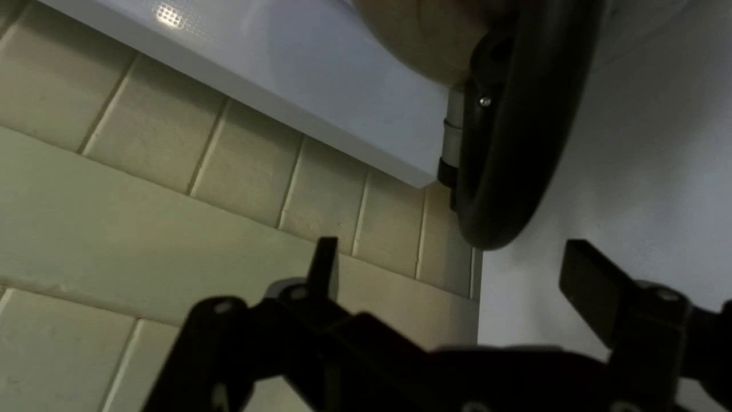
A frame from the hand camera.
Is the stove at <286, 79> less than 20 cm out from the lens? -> No
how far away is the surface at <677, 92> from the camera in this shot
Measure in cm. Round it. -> 35
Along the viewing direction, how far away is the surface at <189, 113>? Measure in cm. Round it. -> 39
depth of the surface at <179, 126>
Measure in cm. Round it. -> 38
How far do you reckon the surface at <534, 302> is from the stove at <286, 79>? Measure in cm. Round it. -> 31
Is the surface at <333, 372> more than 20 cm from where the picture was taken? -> No
